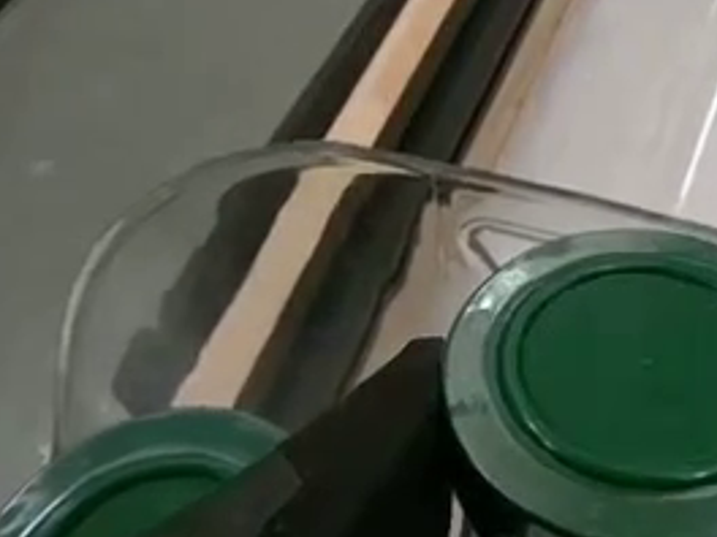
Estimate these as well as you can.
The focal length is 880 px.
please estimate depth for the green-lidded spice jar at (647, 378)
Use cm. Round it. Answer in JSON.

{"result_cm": 9}

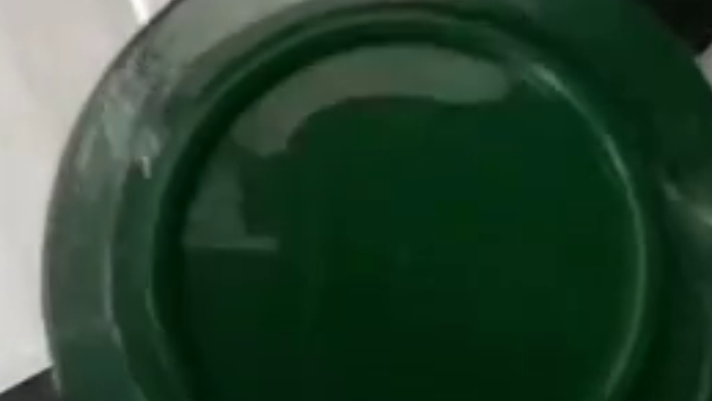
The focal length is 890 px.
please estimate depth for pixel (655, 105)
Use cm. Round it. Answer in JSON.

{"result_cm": 7}

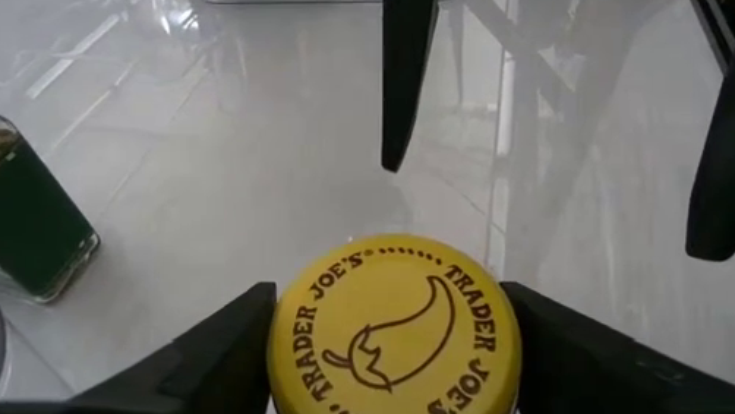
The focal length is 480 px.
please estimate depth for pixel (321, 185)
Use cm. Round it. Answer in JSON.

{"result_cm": 27}

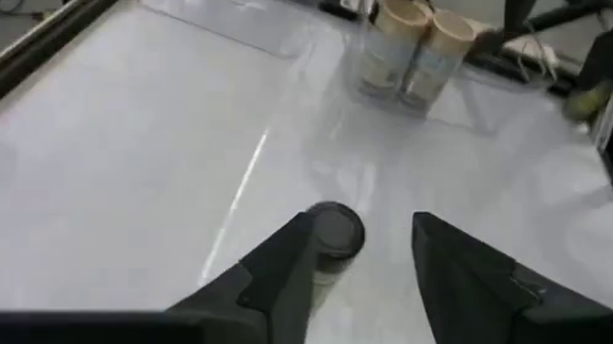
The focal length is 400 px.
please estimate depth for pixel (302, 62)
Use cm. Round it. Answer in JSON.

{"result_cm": 54}

